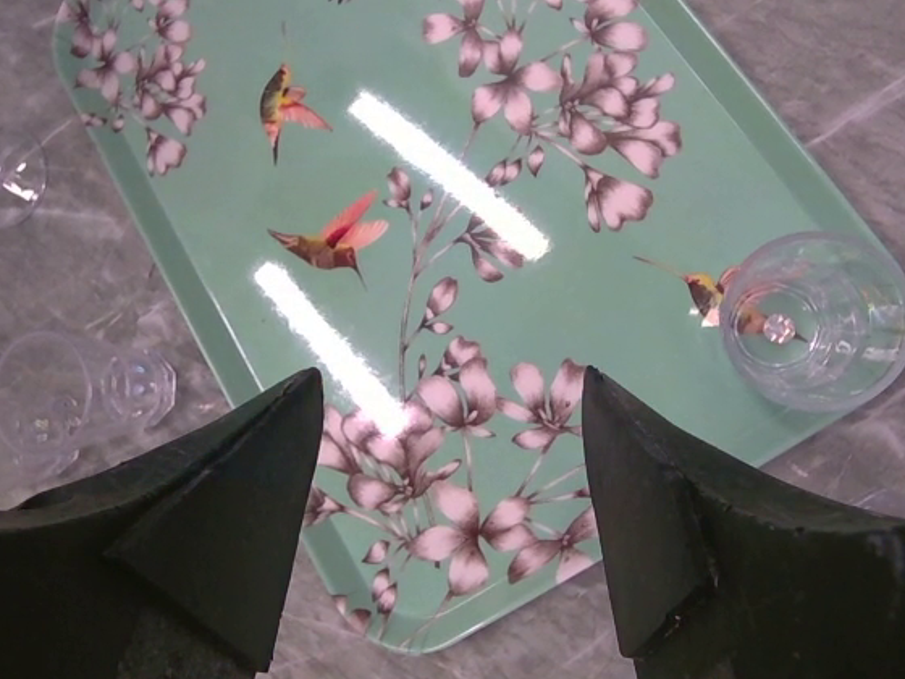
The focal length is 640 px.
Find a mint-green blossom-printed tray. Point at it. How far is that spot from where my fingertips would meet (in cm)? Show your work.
Where the fingertips would meet: at (448, 386), depth ≈ 14.9 cm
Mint-green blossom-printed tray: at (391, 181), depth ≈ 34.5 cm
Forward = object depth - fingertip depth = 34.5 - 14.9 = 19.6 cm
Right of the fingertips ≈ -3.8 cm
Down from the fingertips ≈ -8.6 cm
Distance = √(forward² + right² + down²) = √(19.6² + (-3.8)² + (-8.6)²) = 21.7 cm
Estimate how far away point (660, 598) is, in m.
0.08
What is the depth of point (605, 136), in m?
0.32
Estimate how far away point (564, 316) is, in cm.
31.6
